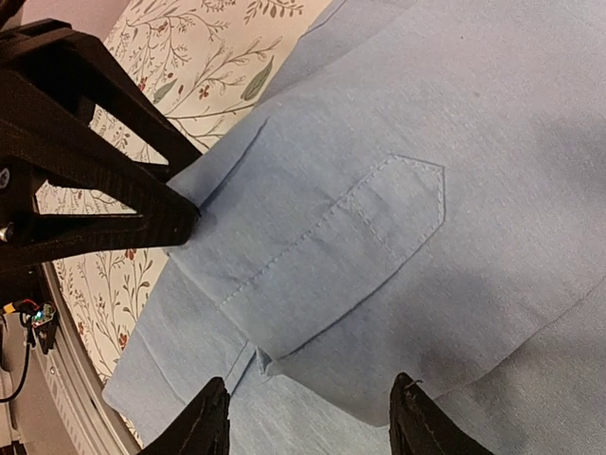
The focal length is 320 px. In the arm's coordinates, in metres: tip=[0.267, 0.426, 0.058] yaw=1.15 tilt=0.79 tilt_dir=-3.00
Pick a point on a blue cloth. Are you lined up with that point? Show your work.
Blue cloth: at (404, 215)
Going straight down, the gripper lands at: (347, 369)
Offset right in the image ≈ 0.026 m
Offset up in the image ≈ 0.060 m
Image right, in the arm's axes = (cos(yaw), sin(yaw)) = (cos(1.15), sin(1.15)) = (0.408, 0.913)
Image up, in the arm's axes = (-sin(yaw), cos(yaw)) = (-0.913, 0.408)
Move = offset right × image right + offset up × image up = 0.026 × (0.408, 0.913) + 0.060 × (-0.913, 0.408) = (-0.044, 0.048) m
New position = tip + move = (0.267, 0.426) + (-0.044, 0.048) = (0.223, 0.474) m
Distance to move = √((-0.044)² + 0.048²) = 0.065 m
Lined up (within 0.02 m)? 0.065 ≥ 0.02, so no
